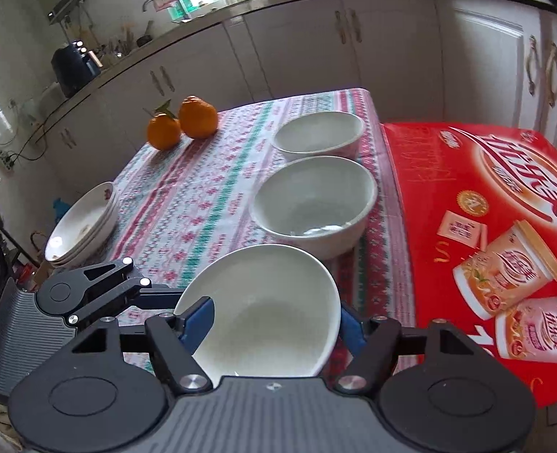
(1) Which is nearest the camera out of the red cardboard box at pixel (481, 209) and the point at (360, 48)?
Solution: Should be the red cardboard box at pixel (481, 209).
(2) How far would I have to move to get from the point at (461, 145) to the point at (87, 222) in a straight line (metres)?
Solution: ~0.660m
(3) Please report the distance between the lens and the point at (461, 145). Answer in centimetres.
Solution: I'd estimate 31.5cm.
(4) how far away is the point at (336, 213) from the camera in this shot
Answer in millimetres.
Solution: 266mm or so.
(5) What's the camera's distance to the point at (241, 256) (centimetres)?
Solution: It's about 16.5cm away.
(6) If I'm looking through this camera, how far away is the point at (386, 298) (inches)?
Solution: Maybe 7.8in.
